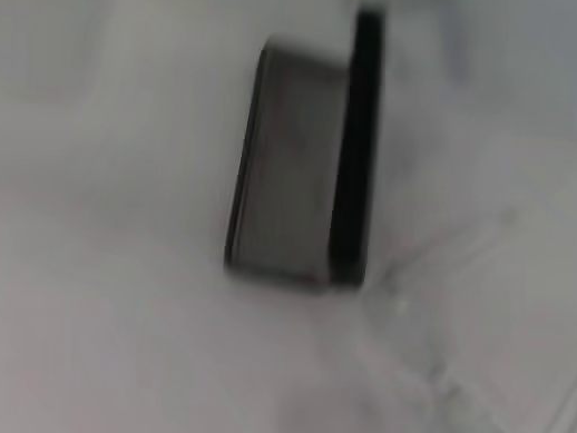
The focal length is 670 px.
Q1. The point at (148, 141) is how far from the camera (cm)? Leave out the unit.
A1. 41.0

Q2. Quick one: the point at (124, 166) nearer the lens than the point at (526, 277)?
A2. yes

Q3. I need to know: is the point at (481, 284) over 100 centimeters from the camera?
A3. no

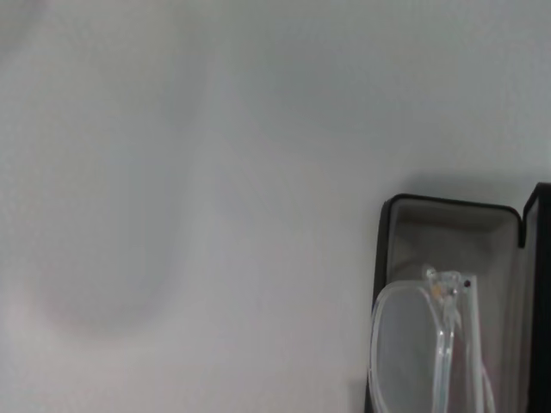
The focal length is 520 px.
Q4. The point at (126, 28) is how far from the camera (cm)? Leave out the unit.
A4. 27.4

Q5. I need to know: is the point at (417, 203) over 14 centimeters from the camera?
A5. yes

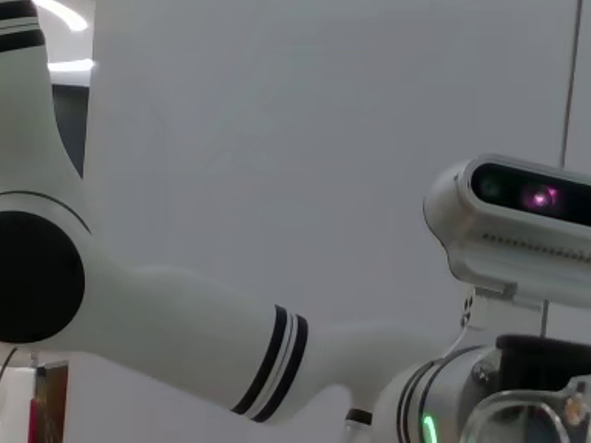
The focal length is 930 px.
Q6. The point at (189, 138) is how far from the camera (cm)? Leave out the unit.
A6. 72.0

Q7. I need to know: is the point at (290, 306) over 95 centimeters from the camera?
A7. no

